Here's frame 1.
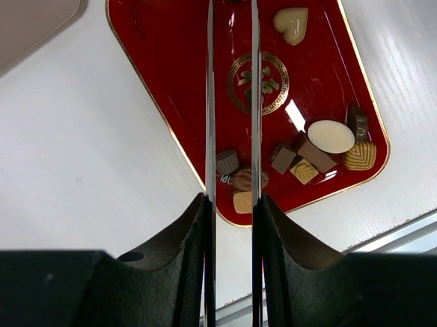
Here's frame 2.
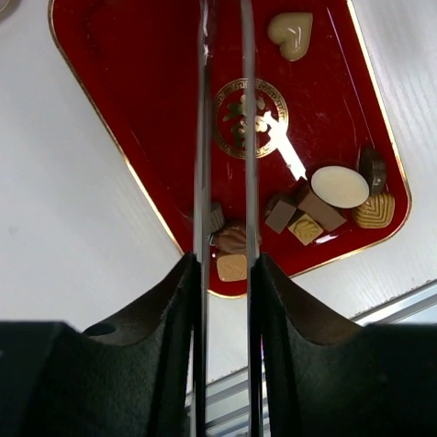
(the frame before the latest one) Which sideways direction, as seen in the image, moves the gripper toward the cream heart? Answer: right
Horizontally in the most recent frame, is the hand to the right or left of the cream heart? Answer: left
